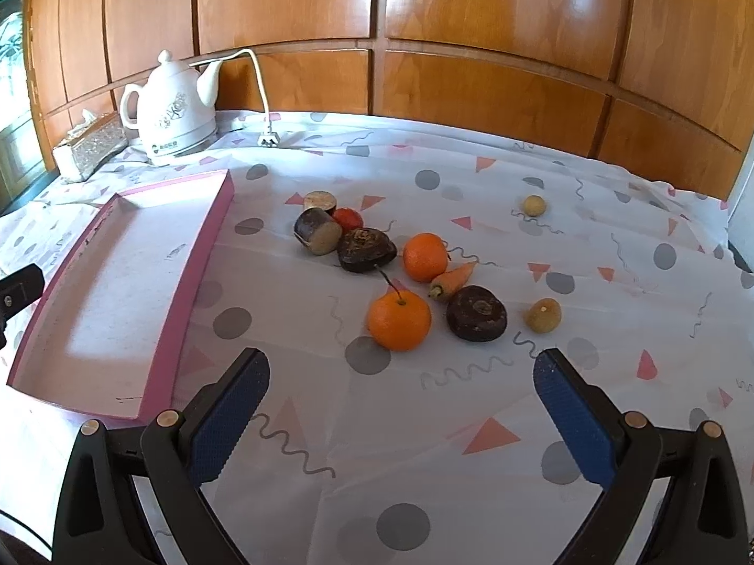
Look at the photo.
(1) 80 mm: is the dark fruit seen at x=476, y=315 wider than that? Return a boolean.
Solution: false
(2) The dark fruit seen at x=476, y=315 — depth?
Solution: 206 mm
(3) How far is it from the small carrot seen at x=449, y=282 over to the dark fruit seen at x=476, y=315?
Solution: 34 mm
